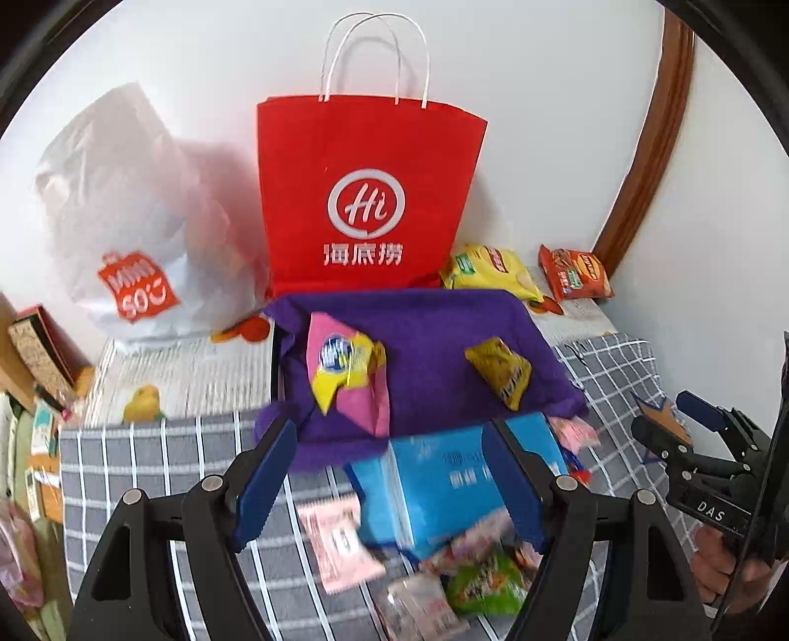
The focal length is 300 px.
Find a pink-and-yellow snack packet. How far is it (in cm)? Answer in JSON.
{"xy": [345, 370], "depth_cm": 26.8}
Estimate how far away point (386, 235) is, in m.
0.339
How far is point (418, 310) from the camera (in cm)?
40.9
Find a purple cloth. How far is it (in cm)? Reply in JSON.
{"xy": [434, 336], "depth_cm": 39.0}
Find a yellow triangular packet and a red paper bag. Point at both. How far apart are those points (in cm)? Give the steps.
Yellow triangular packet: at (501, 370), depth ≈ 31.9 cm
Red paper bag: at (365, 197), depth ≈ 29.8 cm
Difference in the image plane ≈ 23.7 cm
Depth difference = 31.9 - 29.8 = 2.1 cm
Total distance = √(difference in the image plane² + depth difference²) = √(23.7² + 2.1²) = 23.8 cm
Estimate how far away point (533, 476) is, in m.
0.074
